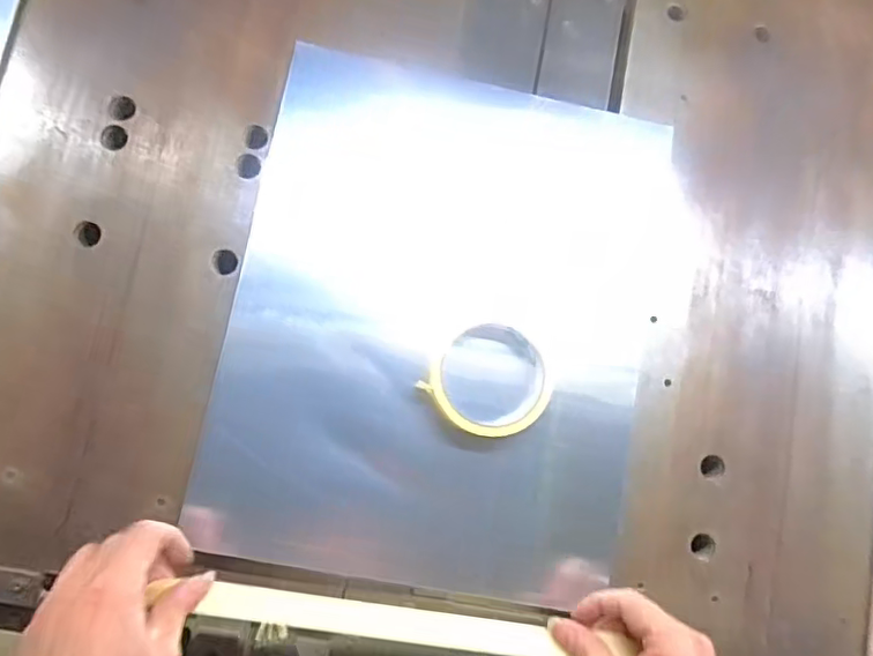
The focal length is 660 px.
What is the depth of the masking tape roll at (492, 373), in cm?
51.4
